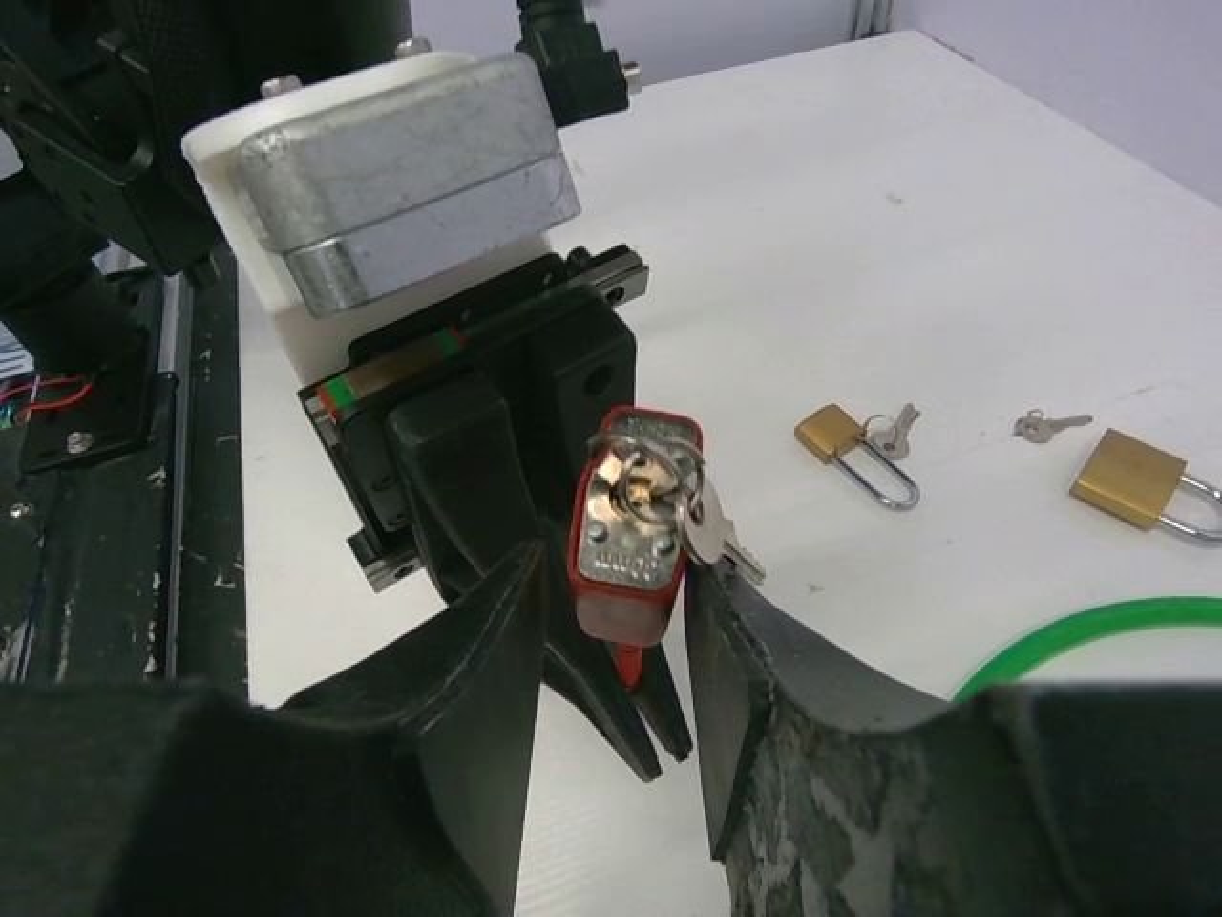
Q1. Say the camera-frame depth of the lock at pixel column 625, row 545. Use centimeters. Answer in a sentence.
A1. In this image, the depth of the lock at pixel column 625, row 545 is roughly 12.3 cm.

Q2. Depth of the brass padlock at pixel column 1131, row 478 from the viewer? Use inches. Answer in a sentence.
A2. In camera coordinates, the brass padlock at pixel column 1131, row 478 has a depth of 14.6 in.

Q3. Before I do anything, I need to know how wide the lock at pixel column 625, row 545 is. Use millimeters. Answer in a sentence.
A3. The true width of the lock at pixel column 625, row 545 is 20 mm.

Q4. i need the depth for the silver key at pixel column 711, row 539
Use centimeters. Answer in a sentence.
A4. The distance from the camera to the silver key at pixel column 711, row 539 is 12.9 cm.

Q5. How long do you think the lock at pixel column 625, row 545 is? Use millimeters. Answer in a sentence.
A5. Tip to tip, the lock at pixel column 625, row 545 measures about 41 mm.

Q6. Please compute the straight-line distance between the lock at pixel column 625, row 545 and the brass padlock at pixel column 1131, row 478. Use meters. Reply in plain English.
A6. Straight-line distance, the lock at pixel column 625, row 545 to the brass padlock at pixel column 1131, row 478: 0.357 m.

